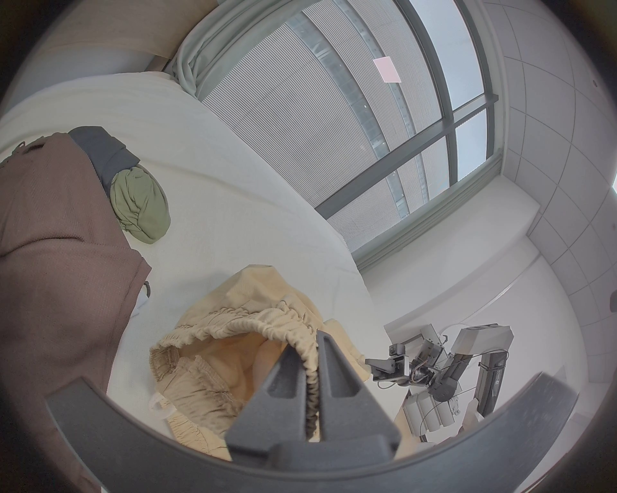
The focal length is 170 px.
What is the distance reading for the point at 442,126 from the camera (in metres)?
1.075

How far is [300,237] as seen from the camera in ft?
2.386

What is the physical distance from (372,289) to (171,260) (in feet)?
7.173

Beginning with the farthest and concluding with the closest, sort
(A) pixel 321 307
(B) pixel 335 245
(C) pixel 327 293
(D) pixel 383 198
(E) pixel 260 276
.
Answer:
(D) pixel 383 198
(B) pixel 335 245
(C) pixel 327 293
(A) pixel 321 307
(E) pixel 260 276

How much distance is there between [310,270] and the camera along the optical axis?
616 mm

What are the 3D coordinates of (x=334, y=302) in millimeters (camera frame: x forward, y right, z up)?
(625, 101, -215)

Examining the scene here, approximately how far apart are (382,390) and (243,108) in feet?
5.350

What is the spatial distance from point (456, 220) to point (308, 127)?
2091 millimetres

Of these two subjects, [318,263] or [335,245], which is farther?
[335,245]

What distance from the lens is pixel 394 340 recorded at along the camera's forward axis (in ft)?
7.034

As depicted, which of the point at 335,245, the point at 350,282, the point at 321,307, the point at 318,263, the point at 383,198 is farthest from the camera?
the point at 383,198

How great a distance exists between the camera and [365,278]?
84.98 inches

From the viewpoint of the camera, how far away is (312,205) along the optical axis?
1559mm

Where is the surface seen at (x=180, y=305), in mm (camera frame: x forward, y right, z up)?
(186, -175, -80)

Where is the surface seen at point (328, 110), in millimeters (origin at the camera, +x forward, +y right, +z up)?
(958, 143, 957)

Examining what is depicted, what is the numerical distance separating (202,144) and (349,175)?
48.98 inches

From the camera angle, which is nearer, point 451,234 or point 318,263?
point 318,263

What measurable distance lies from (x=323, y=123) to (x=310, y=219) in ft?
2.345

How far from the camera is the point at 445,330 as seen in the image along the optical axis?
72.08 inches

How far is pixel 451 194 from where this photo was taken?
1515 millimetres

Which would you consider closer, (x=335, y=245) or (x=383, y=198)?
(x=335, y=245)

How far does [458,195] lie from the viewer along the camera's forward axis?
154.9 cm

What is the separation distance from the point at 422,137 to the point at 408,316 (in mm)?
1995
